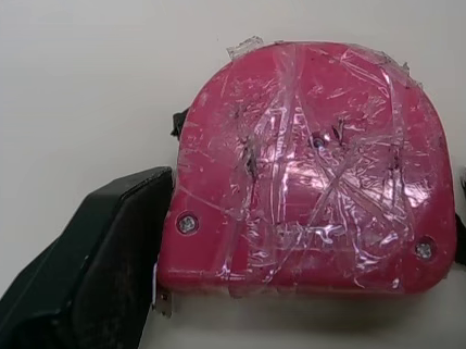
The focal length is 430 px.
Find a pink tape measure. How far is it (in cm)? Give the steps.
Pixel: (309, 164)
Edge pixels: (175, 179), (449, 157)
Size in pixels = √((449 - 175)² + (179 - 157)²) = 275 px
True size ≈ 5.4 cm
Distance from the camera = focal length × true size / size in pixels = 430 × 5.4 / 275 = 8.4 cm
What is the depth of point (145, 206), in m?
0.082
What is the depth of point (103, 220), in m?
0.070
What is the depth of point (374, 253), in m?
0.075
